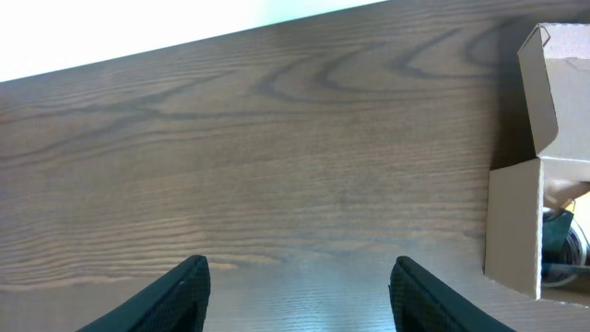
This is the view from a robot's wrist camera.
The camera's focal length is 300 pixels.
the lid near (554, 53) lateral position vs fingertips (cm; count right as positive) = 29
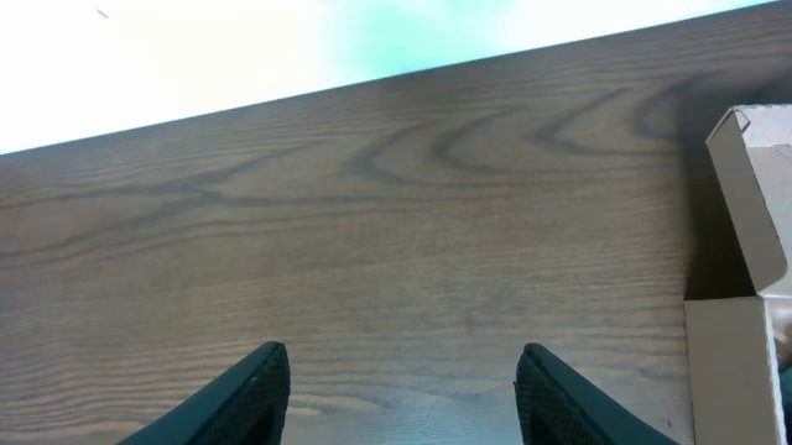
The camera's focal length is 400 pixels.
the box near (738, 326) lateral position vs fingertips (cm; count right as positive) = 25
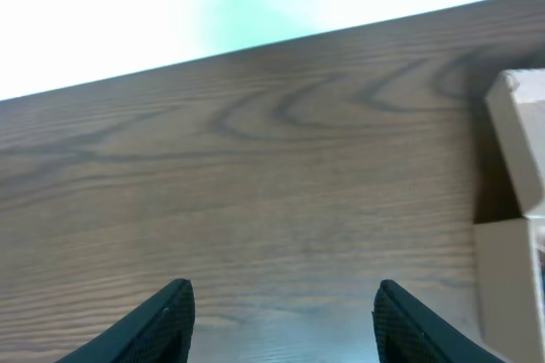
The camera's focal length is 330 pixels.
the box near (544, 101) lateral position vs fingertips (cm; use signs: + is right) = 27
